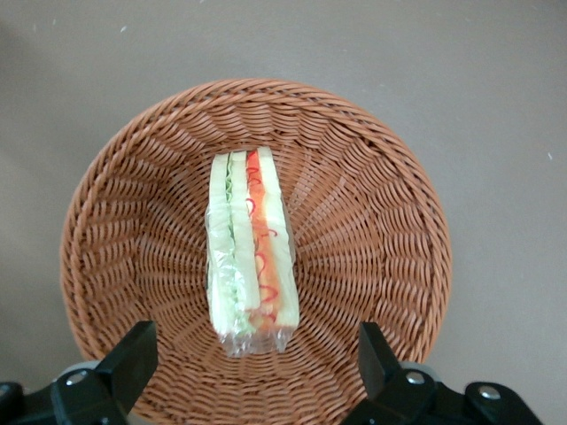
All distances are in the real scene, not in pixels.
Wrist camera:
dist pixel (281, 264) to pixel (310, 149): 12 cm
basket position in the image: (380, 258)
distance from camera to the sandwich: 21 cm
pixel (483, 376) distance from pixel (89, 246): 37 cm
